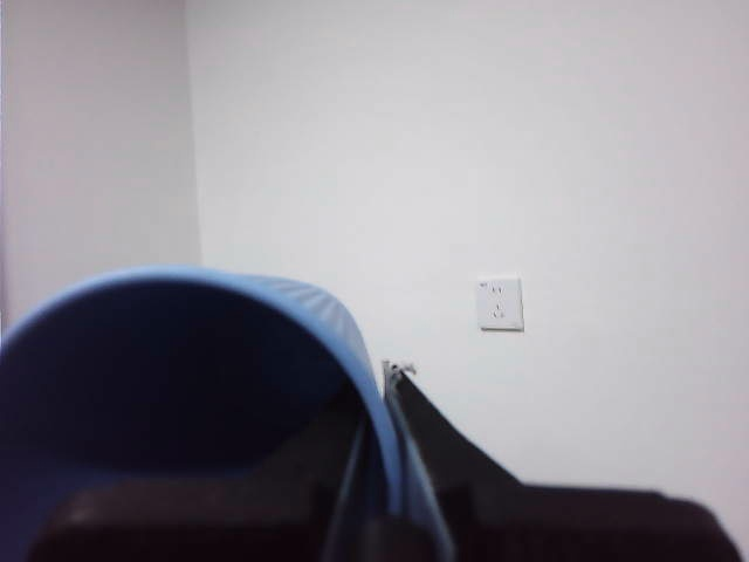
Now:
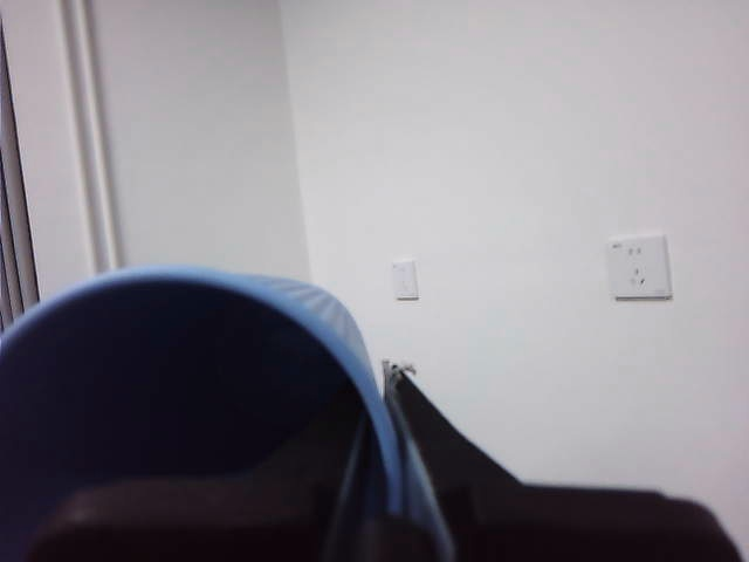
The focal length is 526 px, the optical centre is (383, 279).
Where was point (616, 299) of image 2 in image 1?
[481, 329]
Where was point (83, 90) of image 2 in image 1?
out of view
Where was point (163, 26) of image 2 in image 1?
[71, 33]
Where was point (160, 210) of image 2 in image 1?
[51, 215]
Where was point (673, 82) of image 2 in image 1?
[532, 157]
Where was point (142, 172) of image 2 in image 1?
[34, 176]
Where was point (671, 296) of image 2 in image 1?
[523, 330]
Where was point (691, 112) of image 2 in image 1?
[543, 183]
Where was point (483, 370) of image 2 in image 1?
hidden
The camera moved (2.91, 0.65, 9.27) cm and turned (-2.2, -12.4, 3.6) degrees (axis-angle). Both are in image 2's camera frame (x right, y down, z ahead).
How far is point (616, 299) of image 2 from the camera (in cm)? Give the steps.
In image 1: (481, 329)
Lens distortion: small
With the camera's turn undone = (481, 329) rotated by (2.2, 12.4, -3.6) degrees = (608, 301)
Disparity in x = 608 - 616 = -8 px, too small to triangulate
Depth by eye: about 79.2 cm
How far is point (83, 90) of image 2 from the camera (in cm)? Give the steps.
In image 1: out of view, so can't triangulate
Depth by eye: about 108.6 cm
